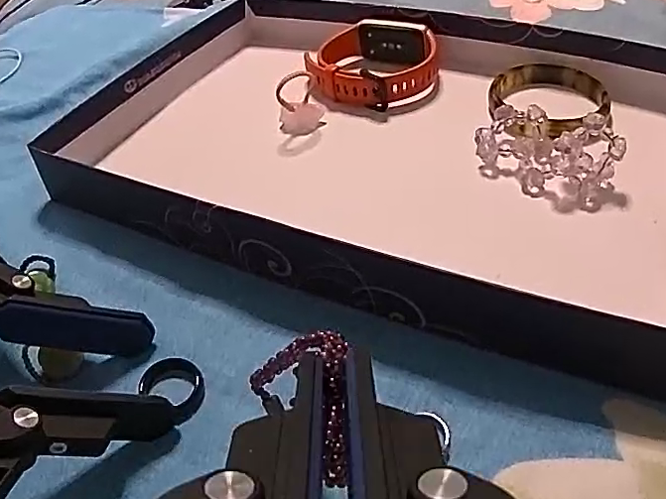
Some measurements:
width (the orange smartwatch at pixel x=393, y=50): 0.07 m
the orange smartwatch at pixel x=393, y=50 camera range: 0.33 m
